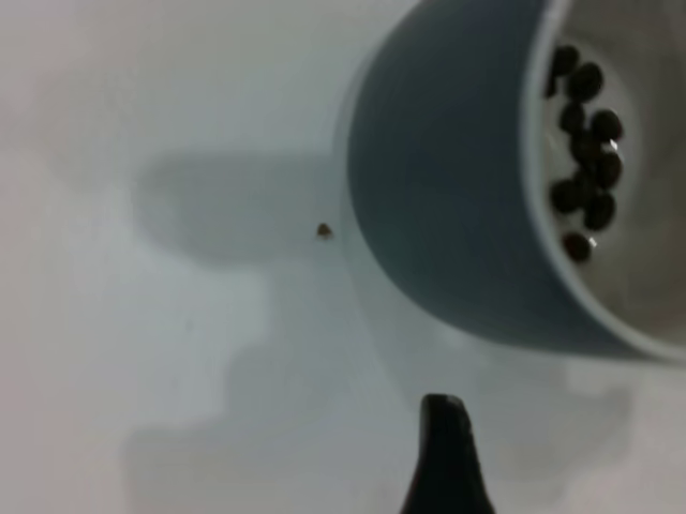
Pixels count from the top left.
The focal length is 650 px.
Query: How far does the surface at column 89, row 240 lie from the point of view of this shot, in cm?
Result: 17.5
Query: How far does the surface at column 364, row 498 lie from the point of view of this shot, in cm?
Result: 20.1
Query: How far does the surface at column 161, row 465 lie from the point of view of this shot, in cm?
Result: 18.6
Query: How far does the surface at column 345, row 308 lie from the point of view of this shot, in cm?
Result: 19.4
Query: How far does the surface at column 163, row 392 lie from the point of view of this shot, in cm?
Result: 18.4
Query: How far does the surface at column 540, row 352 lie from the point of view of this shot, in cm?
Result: 21.1
